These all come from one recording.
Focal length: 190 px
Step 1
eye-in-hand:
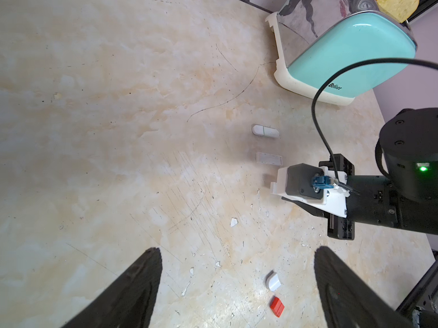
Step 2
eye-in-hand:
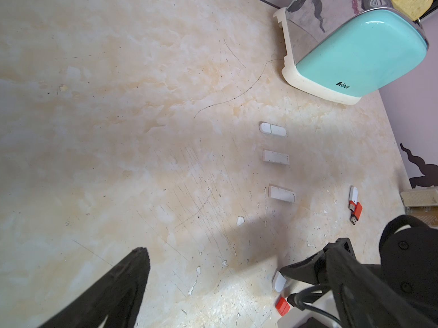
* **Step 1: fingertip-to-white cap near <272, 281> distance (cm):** 23.2
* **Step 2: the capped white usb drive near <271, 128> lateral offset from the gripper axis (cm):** 6.7 to the right
